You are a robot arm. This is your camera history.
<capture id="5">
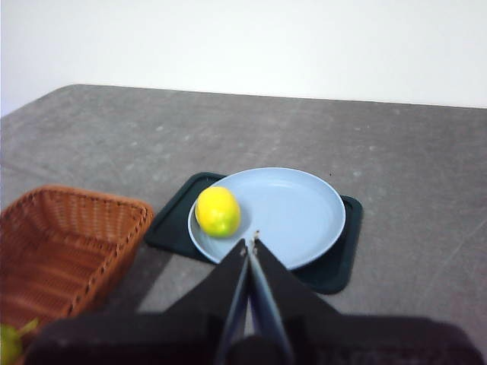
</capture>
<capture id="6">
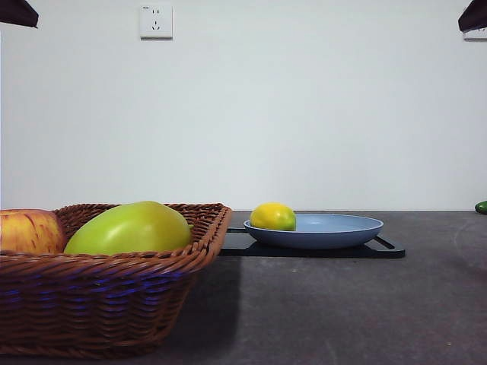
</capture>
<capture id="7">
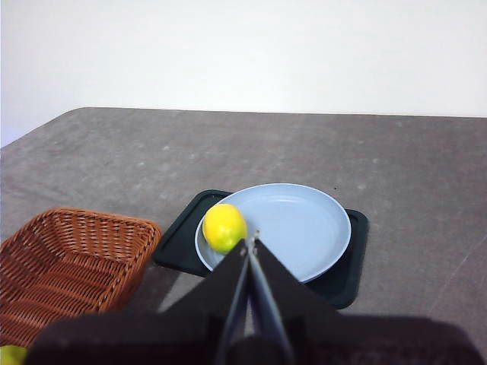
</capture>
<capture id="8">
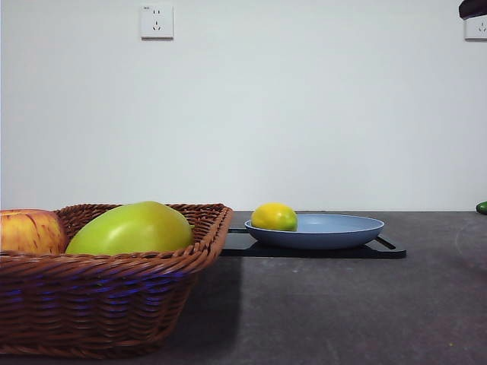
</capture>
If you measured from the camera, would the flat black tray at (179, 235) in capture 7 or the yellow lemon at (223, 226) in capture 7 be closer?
the yellow lemon
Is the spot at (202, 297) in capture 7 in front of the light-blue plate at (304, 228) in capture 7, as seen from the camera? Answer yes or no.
yes
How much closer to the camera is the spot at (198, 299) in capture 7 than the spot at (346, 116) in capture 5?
0.609 metres
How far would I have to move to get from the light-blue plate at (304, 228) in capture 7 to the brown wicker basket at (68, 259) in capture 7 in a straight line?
0.322 metres
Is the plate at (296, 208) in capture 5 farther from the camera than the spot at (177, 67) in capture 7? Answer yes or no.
no
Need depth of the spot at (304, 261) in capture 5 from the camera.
0.371 metres
